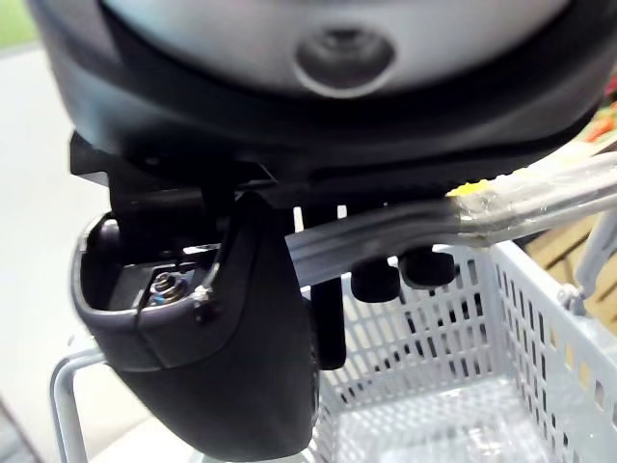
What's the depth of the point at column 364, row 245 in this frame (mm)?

approx. 102 mm

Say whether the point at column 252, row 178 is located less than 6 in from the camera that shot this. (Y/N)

Y

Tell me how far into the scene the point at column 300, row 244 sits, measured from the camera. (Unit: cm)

approx. 10.1 cm

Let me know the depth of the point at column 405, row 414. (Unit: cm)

approx. 34.7 cm

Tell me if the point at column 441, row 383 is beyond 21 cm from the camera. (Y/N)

Y

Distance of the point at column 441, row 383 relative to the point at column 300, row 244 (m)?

approx. 0.337 m

